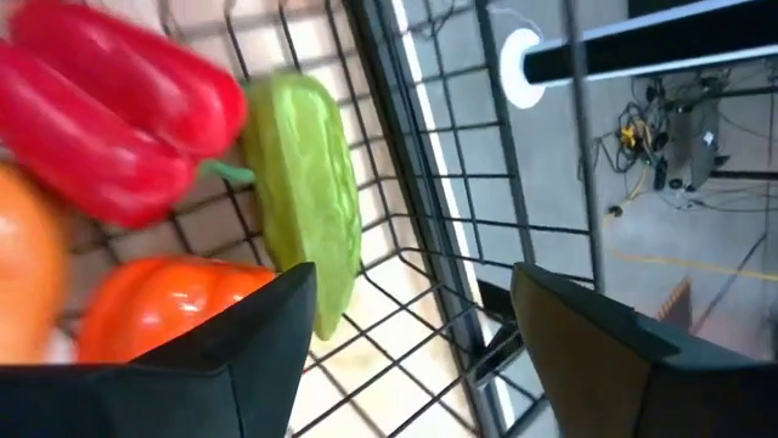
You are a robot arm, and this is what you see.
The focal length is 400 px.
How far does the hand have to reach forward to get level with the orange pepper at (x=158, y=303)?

1.5 cm

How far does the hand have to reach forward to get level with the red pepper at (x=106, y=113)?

2.7 cm

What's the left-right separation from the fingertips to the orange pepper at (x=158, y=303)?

Left: 8.6 cm

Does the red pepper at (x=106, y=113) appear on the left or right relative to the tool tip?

Left

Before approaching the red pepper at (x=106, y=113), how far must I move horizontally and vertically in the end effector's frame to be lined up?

Left: 9.6 cm; up: 4.3 cm

